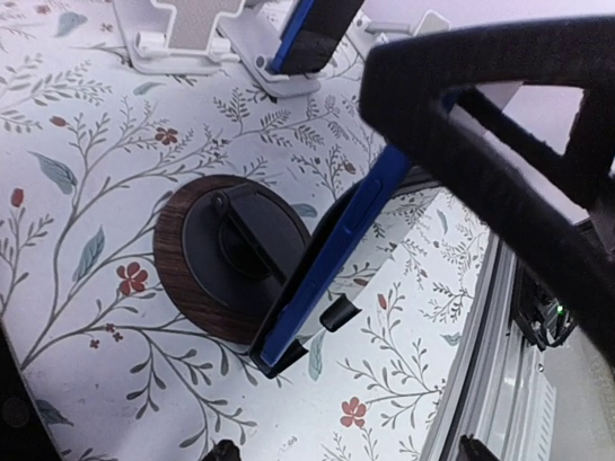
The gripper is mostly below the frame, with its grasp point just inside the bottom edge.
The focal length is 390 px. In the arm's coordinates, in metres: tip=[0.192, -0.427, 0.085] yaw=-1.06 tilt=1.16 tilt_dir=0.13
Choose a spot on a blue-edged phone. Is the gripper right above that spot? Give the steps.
Blue-edged phone: at (318, 23)
Where the gripper would land: (349, 459)
Error right in the image ≈ -0.018 m
Error up in the image ≈ 0.261 m
Image right, in the arm's axes = (cos(yaw), sin(yaw)) = (cos(-1.06), sin(-1.06)) = (0.489, -0.872)
Image up, in the arm's axes = (-sin(yaw), cos(yaw)) = (0.872, 0.489)
Move = error right × image right + error up × image up = -0.018 × (0.489, -0.872) + 0.261 × (0.872, 0.489) = (0.219, 0.143) m
New position = tip + move = (0.192, -0.427) + (0.219, 0.143) = (0.411, -0.284) m
Length of the move = √(0.219² + 0.143²) = 0.262 m
Lined up (within 0.02 m)? 0.262 ≥ 0.02, so no
